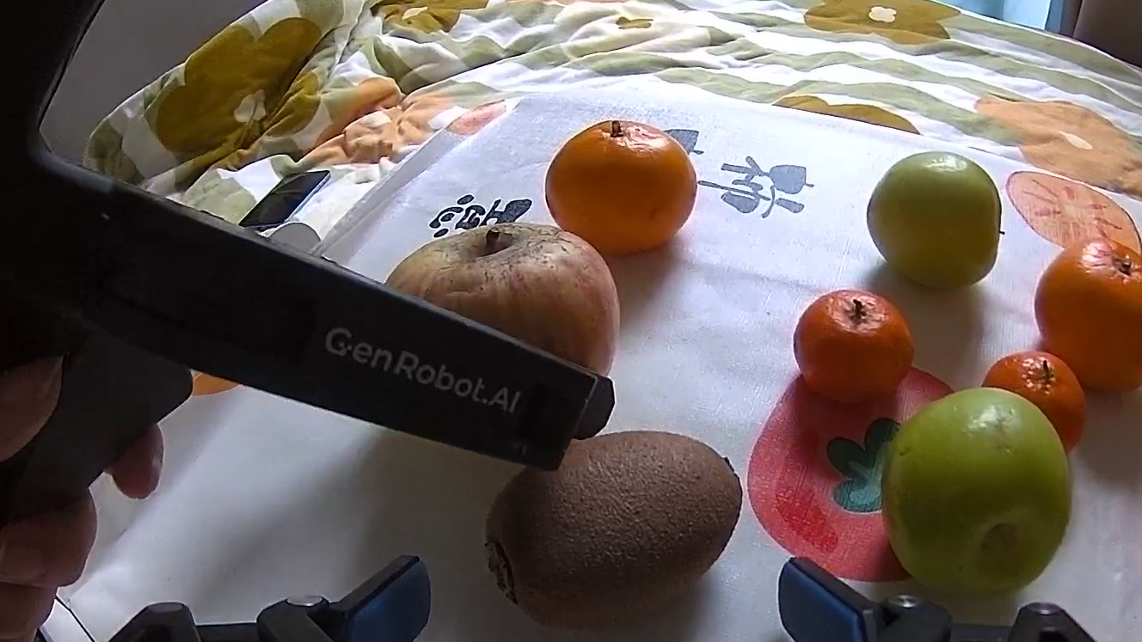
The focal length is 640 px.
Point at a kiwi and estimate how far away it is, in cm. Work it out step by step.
Location: (588, 543)
Edge pixels: (499, 587), (729, 464)
Apparent span = sqrt((729 - 499)**2 + (587 - 464)**2) = 261 px
Physical span ~ 6.4 cm
Depth = focal length * physical span / apparent span = 640 * 6.4 / 261 = 15.7 cm
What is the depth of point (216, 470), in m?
0.214
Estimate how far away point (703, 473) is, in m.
0.155
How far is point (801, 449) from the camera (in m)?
0.189
